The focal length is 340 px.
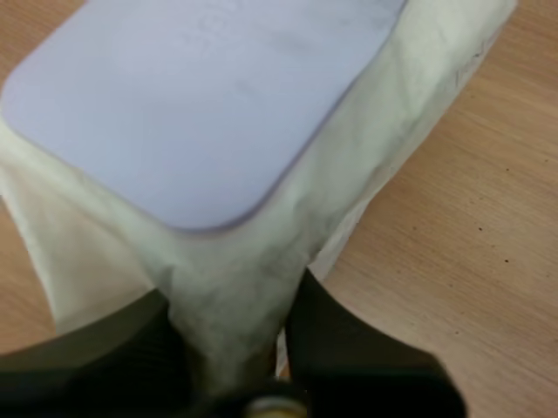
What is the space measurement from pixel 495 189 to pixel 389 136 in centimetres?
5.6

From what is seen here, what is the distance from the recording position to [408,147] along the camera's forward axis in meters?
0.160

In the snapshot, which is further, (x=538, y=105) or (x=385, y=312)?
(x=538, y=105)

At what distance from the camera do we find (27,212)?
0.136 m

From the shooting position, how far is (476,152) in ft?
0.531

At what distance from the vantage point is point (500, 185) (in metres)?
0.157

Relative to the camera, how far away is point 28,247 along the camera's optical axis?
0.137m

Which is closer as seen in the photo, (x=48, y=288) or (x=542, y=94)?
(x=48, y=288)

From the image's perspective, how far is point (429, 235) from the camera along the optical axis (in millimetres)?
147

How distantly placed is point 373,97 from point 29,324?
16.8 cm

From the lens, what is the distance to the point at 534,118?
6.67 inches

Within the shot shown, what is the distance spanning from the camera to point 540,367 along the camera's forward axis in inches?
5.16

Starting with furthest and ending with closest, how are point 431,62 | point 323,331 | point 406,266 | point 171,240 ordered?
point 431,62 > point 406,266 > point 171,240 > point 323,331

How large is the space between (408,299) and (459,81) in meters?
0.115

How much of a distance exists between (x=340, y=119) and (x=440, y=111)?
0.059 meters

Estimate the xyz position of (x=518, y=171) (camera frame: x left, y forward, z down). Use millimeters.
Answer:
(-111, 159, -17)

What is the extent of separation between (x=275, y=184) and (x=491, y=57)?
14.7 cm

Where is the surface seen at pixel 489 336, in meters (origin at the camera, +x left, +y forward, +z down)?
(-0.082, 0.134, 0.052)

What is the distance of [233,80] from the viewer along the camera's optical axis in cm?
14.4

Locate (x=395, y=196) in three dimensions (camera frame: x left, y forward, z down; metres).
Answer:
(-0.050, 0.153, -0.005)

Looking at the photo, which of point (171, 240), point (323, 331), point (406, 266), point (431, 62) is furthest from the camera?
point (431, 62)

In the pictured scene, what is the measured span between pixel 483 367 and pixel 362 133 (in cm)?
10.5

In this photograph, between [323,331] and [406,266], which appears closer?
[323,331]
